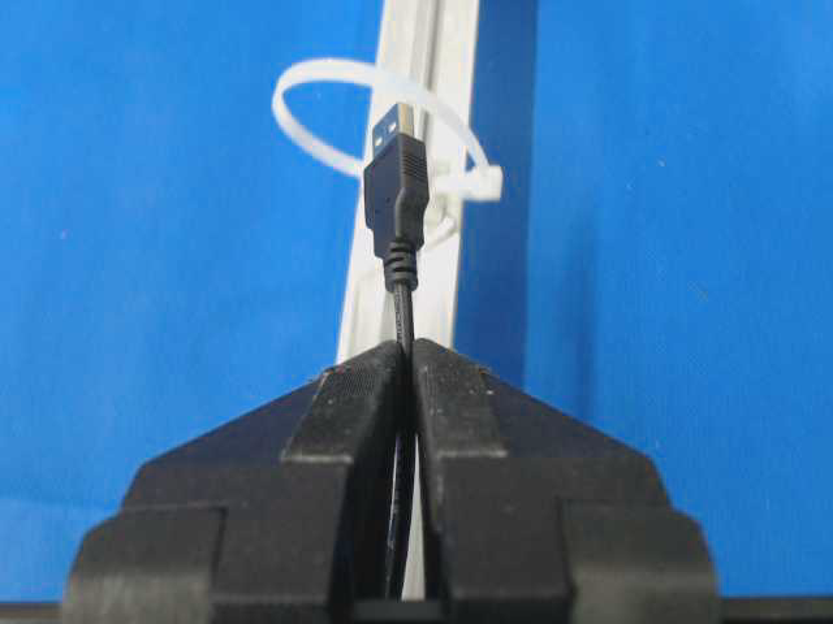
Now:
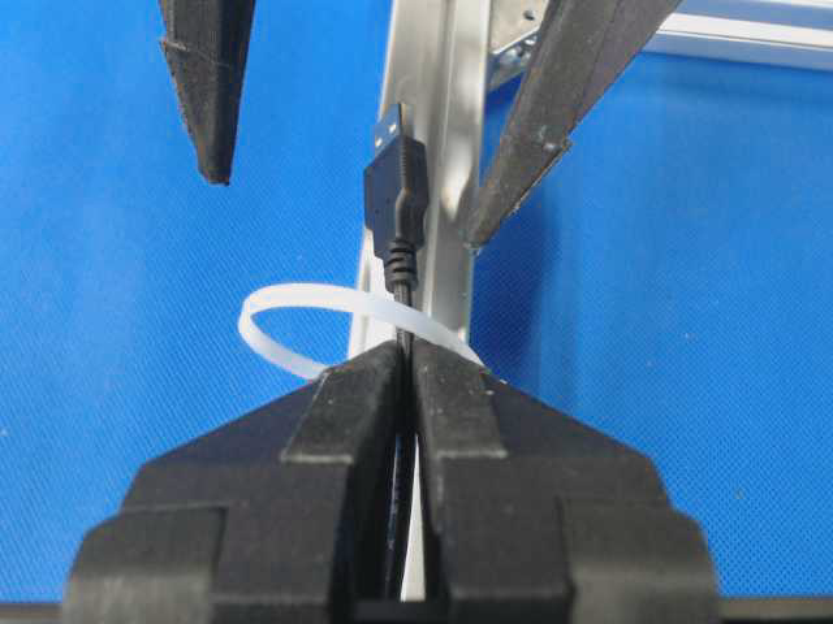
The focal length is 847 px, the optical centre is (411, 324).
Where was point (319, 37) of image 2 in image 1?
out of view
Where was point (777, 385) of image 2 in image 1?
[741, 206]
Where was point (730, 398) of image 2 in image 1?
[700, 216]
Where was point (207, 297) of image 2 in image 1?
[237, 130]
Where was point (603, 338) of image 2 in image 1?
[588, 167]
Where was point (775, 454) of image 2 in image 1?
[737, 261]
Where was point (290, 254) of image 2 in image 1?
[310, 96]
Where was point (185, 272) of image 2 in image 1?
[217, 110]
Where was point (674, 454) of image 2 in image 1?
[649, 260]
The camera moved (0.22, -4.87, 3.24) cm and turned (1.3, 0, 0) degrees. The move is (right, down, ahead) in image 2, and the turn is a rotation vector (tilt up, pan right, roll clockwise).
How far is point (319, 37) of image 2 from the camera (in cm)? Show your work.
Same point in image 1: out of view, so can't triangulate
Depth: about 28.8 cm
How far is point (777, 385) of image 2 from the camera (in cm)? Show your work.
Same point in image 1: (741, 206)
Lens distortion: small
Corrected for the turn = (741, 206) rotated by (-1.3, 0, 0) degrees = (740, 226)
Shift in y = 226 - 385 = -159 px
Pixels from centre = 226 - 324 = -98 px
Depth = (focal length * move down - pixels from centre * move ahead) / shift = (847 * (-4.87) - (-98) * 3.24) / (-159) = (-4124.89 - (-317.52)) / (-159) = -3807.37 / (-159) = 23.9 cm
